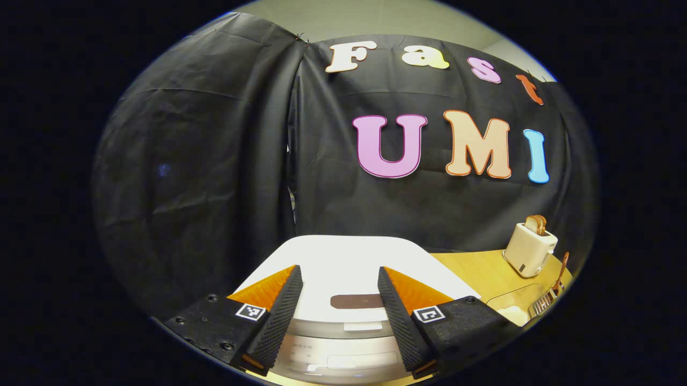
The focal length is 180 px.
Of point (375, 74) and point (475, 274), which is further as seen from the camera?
point (375, 74)

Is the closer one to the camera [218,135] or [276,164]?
[218,135]

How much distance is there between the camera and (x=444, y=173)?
554mm

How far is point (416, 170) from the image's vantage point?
589 mm

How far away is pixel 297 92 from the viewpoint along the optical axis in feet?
2.01

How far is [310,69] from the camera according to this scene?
1.975 feet

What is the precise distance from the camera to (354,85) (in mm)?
593

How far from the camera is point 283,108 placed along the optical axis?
595mm

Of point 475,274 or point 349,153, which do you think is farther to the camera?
point 349,153

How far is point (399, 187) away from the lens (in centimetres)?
62.2

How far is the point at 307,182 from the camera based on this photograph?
0.68 m

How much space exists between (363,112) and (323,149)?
9.54 inches

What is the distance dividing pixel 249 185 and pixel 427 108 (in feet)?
2.42

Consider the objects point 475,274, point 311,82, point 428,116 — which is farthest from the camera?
point 311,82

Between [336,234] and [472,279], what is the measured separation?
555 mm

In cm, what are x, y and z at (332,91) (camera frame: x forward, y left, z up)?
(62.6, 4.8, 53.5)

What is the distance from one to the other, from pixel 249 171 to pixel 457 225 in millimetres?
819

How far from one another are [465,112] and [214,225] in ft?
3.22

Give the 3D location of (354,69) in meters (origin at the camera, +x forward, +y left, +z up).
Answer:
(0.572, -0.051, 0.657)

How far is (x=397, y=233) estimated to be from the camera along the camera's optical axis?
2.137ft

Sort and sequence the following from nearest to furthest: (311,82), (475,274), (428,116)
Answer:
(475,274)
(428,116)
(311,82)

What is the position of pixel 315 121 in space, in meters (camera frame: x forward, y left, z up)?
(0.645, 0.114, 0.357)

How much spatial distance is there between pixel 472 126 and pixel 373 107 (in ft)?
1.35
